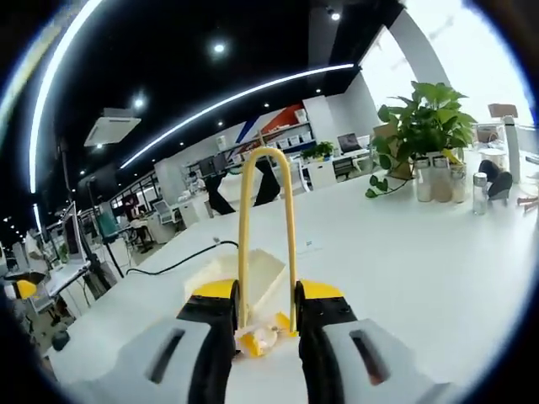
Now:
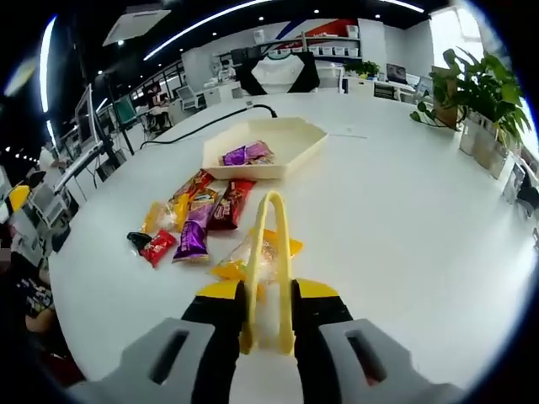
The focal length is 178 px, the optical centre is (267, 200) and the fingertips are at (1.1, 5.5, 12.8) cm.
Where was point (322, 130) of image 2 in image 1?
[282, 262]
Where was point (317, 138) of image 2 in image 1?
[278, 271]
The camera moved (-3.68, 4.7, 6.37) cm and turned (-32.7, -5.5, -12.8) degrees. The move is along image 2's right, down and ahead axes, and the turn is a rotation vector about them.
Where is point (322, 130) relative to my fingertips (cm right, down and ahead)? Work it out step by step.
Match in image 1: (282, 262)
Lens distortion: too large to triangulate
Depth ≈ 26.2 cm
Right of the camera ≈ 9.1 cm
Down from the camera ≈ -11.3 cm
Offset = (right, down, depth) - fingertips = (9.1, -11.3, 26.2) - (1.1, 5.5, 12.8) = (8.0, -16.8, 13.4) cm
If I closed now, would that point be between the fingertips? no
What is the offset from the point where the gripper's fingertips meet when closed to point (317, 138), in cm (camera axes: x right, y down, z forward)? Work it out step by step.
Match in image 1: (278, 271)
Lens distortion: too large to triangulate
Depth ≈ 26.7 cm
Right of the camera ≈ 8.1 cm
Down from the camera ≈ -10.1 cm
Offset = (right, down, depth) - fingertips = (8.1, -10.1, 26.7) - (1.1, 5.5, 12.8) = (7.0, -15.6, 13.9) cm
If I closed now, would that point be between the fingertips? no
